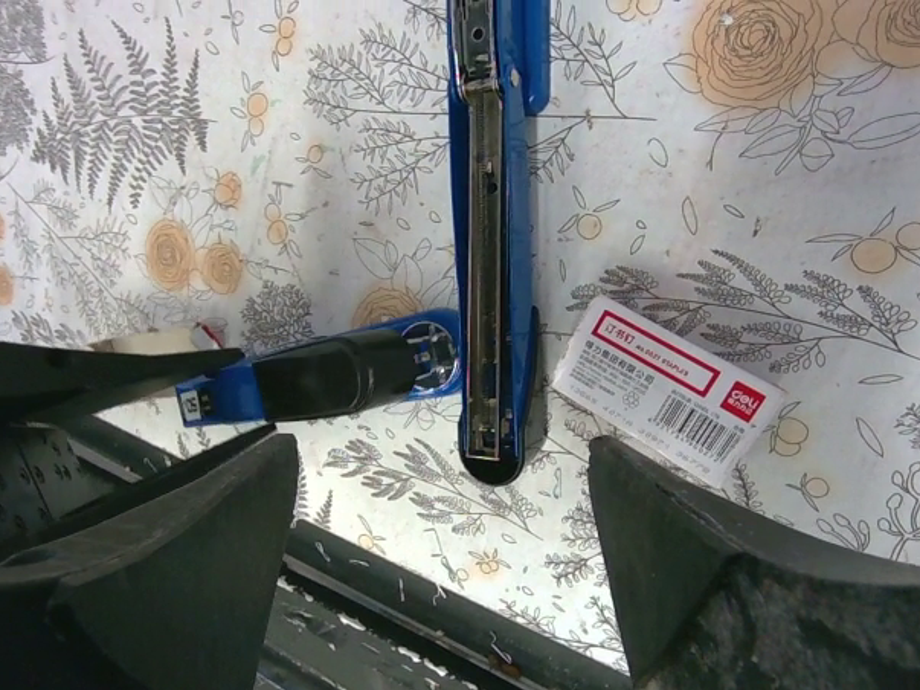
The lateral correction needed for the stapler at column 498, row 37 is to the right.
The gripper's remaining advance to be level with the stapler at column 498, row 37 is 13.4 centimeters.
